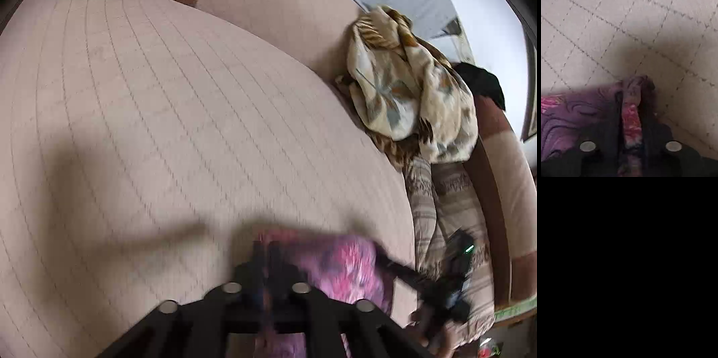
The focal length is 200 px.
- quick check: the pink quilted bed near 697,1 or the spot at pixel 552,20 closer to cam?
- the pink quilted bed near 697,1
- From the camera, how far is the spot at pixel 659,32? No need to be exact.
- roughly 16 centimetres
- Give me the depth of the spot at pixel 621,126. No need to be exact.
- roughly 10 centimetres
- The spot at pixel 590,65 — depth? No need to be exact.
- roughly 18 centimetres
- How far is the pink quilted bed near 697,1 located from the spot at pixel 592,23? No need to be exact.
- roughly 10 centimetres
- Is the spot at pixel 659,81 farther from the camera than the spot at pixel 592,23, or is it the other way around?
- the spot at pixel 592,23
